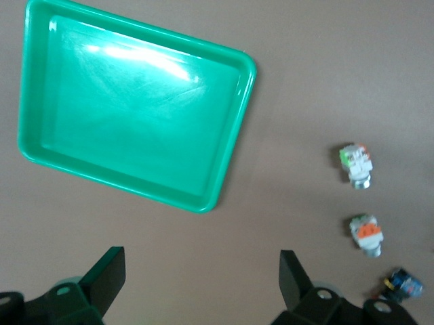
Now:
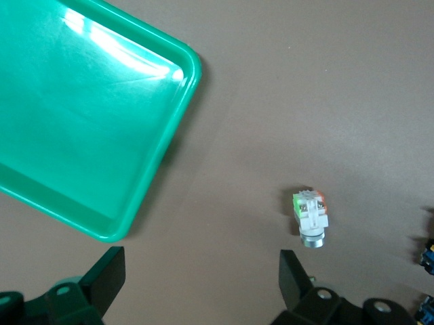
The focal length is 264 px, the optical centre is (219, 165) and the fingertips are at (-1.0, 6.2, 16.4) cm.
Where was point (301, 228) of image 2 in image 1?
[351, 175]
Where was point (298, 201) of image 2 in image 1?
[345, 154]
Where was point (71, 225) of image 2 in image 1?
[173, 204]
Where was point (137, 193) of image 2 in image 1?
[221, 171]
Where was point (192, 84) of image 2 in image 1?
[251, 80]
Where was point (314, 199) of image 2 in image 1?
[358, 150]
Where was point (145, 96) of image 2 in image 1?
[212, 97]
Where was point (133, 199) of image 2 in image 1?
[218, 176]
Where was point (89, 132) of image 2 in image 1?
[173, 132]
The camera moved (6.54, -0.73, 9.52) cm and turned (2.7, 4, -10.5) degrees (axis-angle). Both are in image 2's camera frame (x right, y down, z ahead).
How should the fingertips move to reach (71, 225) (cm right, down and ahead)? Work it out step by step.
In image 1: (173, 204)
Lens distortion: small
With the camera's turn undone = (173, 204) rotated by (-2.7, -4, 10.5) degrees = (146, 206)
Parallax in x = 146 - 71 = 75 px
Pixels from centre = 146 - 219 = -73 px
Depth = (focal length · move right - pixels from centre · move ahead) / parallax = (264 · 6.54 - (-73) · 9.52) / 75 = (1726.56 - (-694.96)) / 75 = 2421.52 / 75 = 32.3 cm
Right of the camera ≈ -18.3 cm
Down from the camera ≈ 7.4 cm
Offset = (right, down, depth) - fingertips = (-18.3, 7.4, 32.3) - (-1.0, 6.2, 16.4) = (-17.3, 1.2, 15.9) cm
Between the fingers? no
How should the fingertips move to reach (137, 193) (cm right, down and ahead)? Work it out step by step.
In image 1: (221, 171)
Lens distortion: small
With the camera's turn undone = (221, 171) rotated by (-2.7, -4, 10.5) degrees = (200, 182)
Parallax in x = 200 - 137 = 63 px
Pixels from centre = 200 - 219 = -19 px
Depth = (focal length · move right - pixels from centre · move ahead) / parallax = (264 · 6.54 - (-19) · 9.52) / 63 = (1726.56 - (-180.88)) / 63 = 1907.44 / 63 = 30.3 cm
Right of the camera = (x - centre x) · depth / focal length = (137 - 219) · 30.3 / 264 = -9.4 cm
Down from the camera = (y - centre y) · depth / focal length = (193 - 165) · 30.3 / 264 = 3.2 cm
Offset = (right, down, depth) - fingertips = (-9.4, 3.2, 30.3) - (-1.0, 6.2, 16.4) = (-8.4, -3.0, 13.9) cm
Between the fingers? no
